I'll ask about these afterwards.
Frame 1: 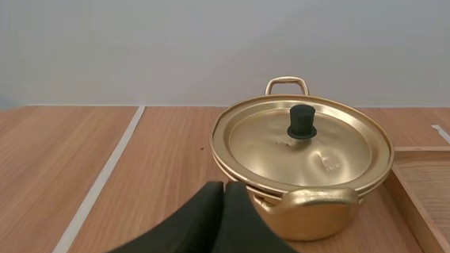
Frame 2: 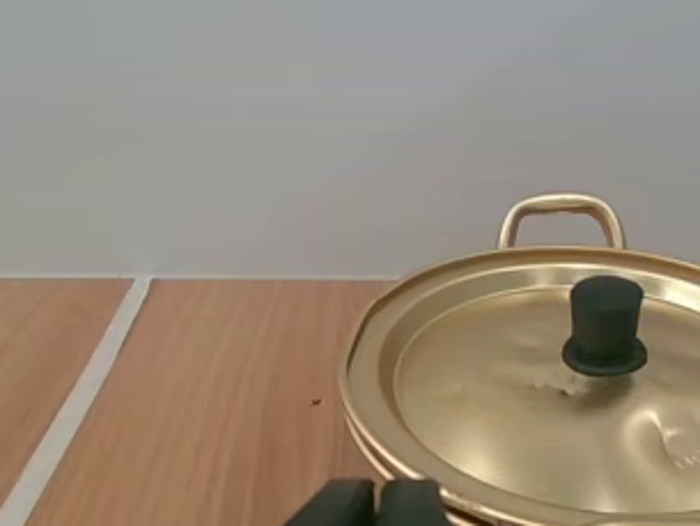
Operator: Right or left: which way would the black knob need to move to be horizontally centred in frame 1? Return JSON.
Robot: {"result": "left"}
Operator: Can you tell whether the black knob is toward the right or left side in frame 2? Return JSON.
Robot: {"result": "right"}
